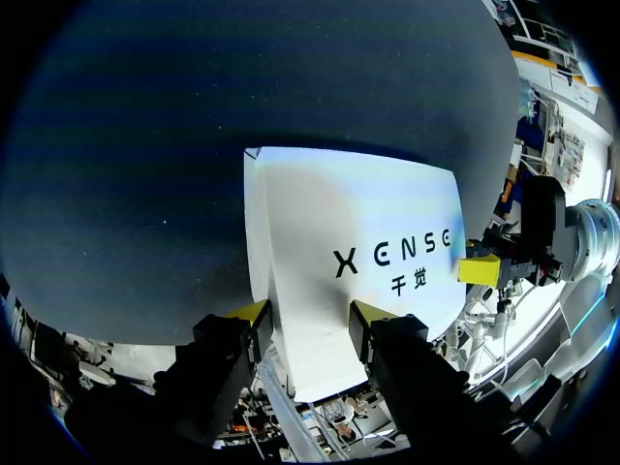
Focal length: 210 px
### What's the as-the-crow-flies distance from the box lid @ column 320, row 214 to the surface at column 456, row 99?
~251 mm

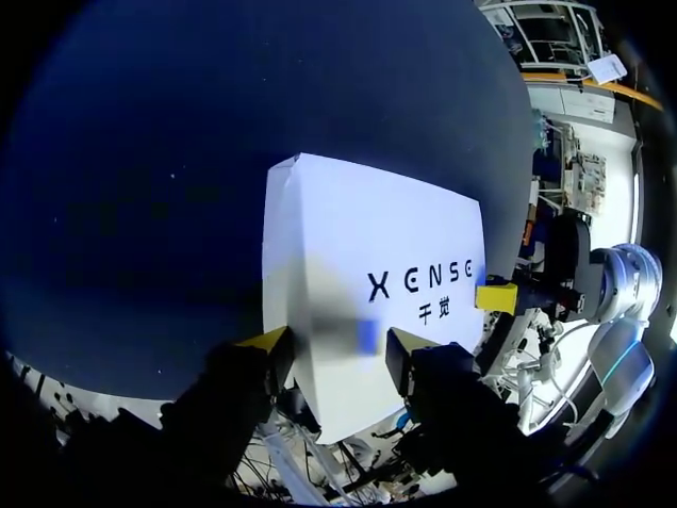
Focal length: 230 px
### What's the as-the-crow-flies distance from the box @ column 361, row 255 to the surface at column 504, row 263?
~483 mm

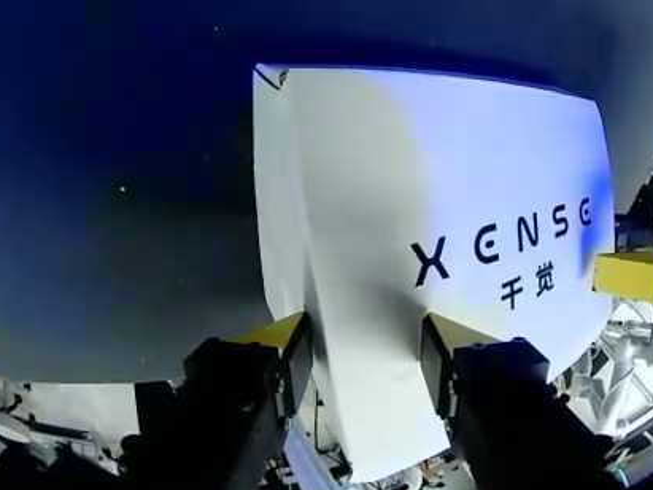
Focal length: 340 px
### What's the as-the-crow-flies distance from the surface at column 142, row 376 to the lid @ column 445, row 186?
~263 mm

